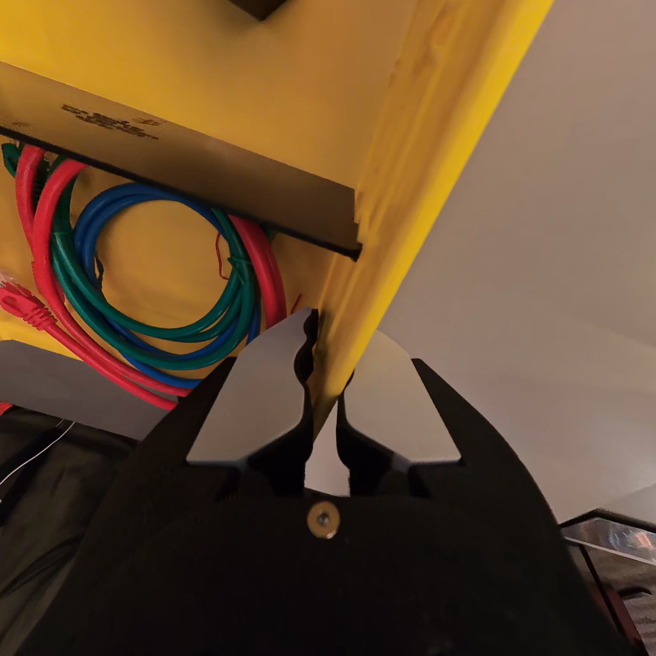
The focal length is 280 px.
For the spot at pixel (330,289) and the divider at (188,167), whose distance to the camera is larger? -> spot at pixel (330,289)
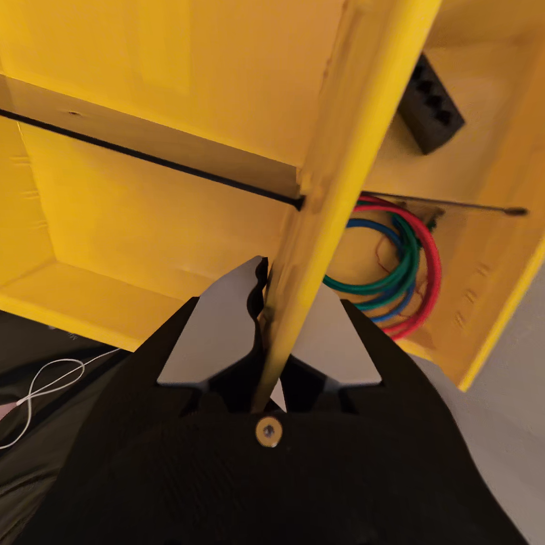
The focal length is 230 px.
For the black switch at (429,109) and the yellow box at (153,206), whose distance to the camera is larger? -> black switch
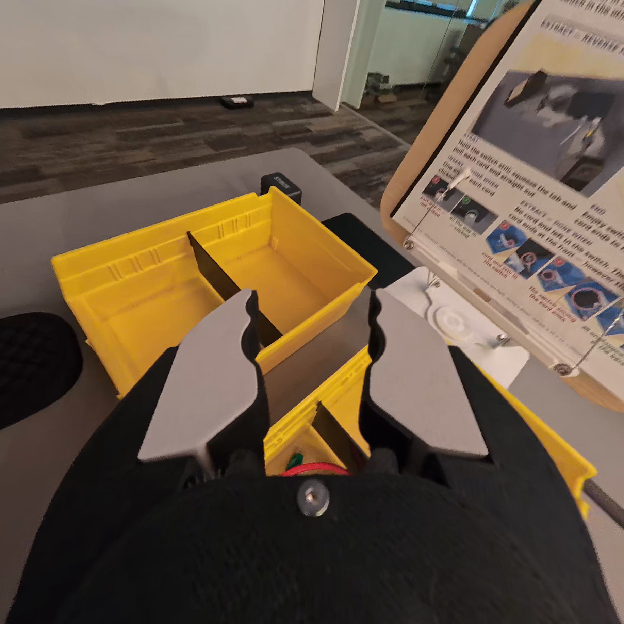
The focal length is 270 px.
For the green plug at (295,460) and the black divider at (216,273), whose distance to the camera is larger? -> black divider
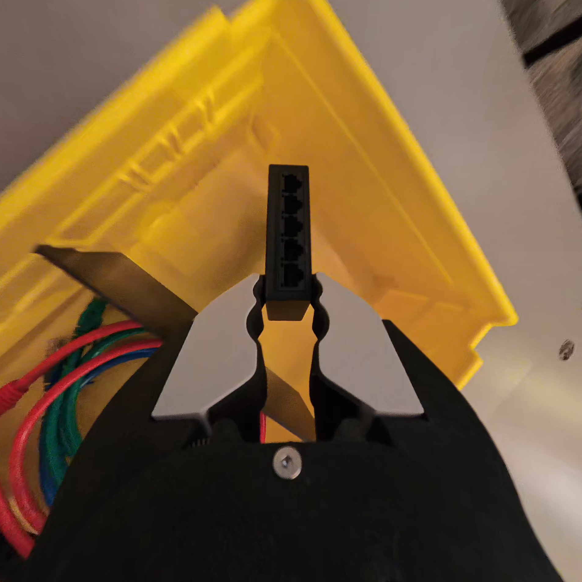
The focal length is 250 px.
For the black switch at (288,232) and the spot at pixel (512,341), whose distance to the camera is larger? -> spot at pixel (512,341)
